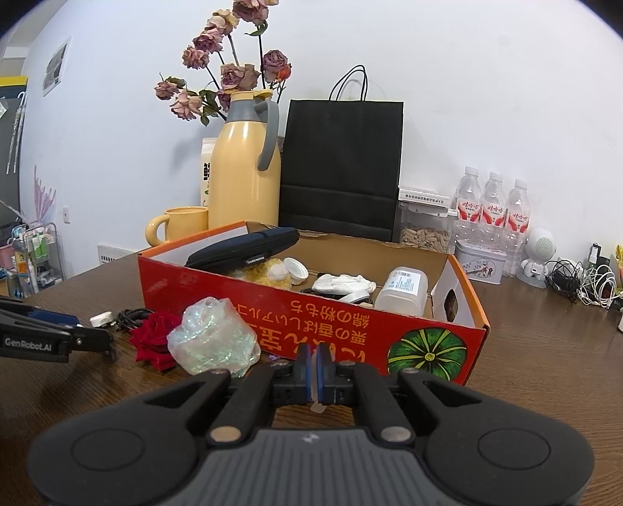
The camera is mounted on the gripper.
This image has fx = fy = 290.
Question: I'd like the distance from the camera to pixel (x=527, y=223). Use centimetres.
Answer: 50.8 cm

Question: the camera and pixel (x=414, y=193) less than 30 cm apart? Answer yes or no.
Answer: No

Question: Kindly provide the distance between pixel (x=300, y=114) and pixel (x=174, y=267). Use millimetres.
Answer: 480 mm

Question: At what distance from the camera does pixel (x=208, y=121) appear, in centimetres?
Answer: 56.2 cm

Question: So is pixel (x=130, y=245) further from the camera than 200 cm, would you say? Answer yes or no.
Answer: No

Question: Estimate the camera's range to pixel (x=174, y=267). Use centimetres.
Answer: 24.4 cm

